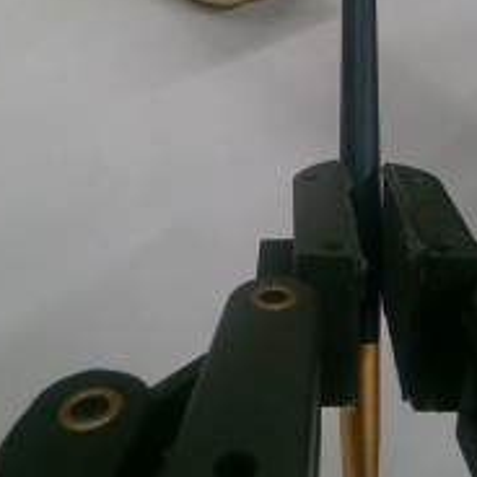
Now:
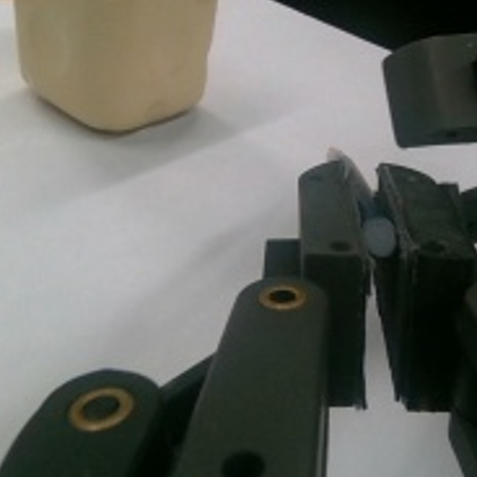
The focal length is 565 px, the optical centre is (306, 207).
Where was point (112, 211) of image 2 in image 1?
[229, 91]
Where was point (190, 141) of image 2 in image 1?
[293, 20]
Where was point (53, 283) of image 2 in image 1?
[185, 163]
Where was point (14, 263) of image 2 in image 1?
[145, 139]
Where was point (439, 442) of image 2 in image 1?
out of view
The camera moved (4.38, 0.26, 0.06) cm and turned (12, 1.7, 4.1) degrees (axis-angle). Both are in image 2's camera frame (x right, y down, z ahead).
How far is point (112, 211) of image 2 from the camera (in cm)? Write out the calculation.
In image 1: (229, 91)
Lens distortion: small
With the camera's turn undone = (229, 91) rotated by (-12, -1.7, -4.1) degrees = (210, 217)
Shift in x = 210 - 112 = 98 px
Pixels from centre = 210 - 306 = -96 px
Depth = (focal length × move right - pixels from centre × move ahead) / shift = (565 × 4.38 - (-96) × 0.06) / 98 = (2474.7 - (-5.76)) / 98 = 2480.46 / 98 = 25.3 cm
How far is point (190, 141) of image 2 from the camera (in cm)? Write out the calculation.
In image 1: (293, 20)
Lens distortion: small
With the camera's turn undone = (293, 20) rotated by (-12, -1.7, -4.1) degrees = (268, 146)
Shift in x = 268 - 190 = 78 px
Pixels from centre = 268 - 306 = -38 px
Depth = (focal length × move right - pixels from centre × move ahead) / shift = (565 × 4.38 - (-38) × 0.06) / 78 = (2474.7 - (-2.28)) / 78 = 2476.98 / 78 = 31.8 cm
